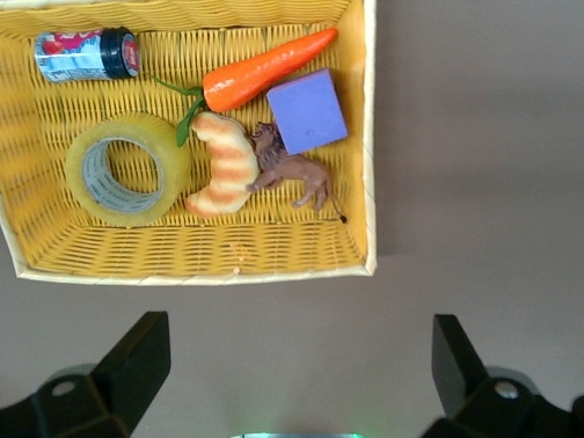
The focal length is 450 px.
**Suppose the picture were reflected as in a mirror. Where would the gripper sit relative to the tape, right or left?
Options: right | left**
left

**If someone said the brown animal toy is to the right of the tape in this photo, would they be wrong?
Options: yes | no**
no

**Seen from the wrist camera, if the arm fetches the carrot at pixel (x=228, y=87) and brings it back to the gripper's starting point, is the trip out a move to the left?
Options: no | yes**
yes

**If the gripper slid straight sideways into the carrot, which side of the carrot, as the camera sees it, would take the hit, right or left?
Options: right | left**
right

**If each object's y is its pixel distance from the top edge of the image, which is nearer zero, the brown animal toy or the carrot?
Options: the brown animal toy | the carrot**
the carrot

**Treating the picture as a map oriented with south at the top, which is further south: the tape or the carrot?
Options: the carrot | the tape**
the carrot

